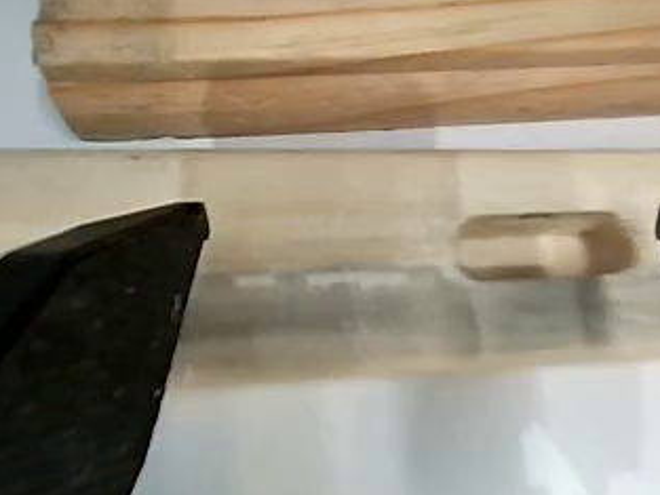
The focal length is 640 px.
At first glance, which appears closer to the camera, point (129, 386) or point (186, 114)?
point (129, 386)

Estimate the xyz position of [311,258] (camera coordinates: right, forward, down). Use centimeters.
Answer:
(-0.3, 12.1, 0.2)

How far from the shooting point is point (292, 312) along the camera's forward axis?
11.9cm

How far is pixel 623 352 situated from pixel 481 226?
1.41 inches

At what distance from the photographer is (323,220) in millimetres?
123

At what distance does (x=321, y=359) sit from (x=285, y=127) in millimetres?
49

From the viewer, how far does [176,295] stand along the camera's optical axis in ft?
0.32

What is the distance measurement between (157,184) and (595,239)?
0.08 m

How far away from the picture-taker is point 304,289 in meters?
0.12

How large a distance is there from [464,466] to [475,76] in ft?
0.24

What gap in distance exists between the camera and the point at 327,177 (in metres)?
0.13

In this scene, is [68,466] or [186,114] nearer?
[68,466]

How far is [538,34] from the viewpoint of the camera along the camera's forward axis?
0.379ft

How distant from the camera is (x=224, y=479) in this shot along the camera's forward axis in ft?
0.39

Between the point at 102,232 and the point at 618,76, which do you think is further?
the point at 618,76

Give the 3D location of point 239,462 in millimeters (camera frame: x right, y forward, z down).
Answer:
(-15, 120, 37)

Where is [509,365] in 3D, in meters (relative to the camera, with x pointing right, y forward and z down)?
(0.033, 0.117, 0.022)

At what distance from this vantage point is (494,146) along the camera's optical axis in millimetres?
139

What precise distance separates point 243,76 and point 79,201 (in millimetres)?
36

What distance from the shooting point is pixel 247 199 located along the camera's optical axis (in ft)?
0.41

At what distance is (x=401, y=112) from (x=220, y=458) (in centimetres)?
7.3
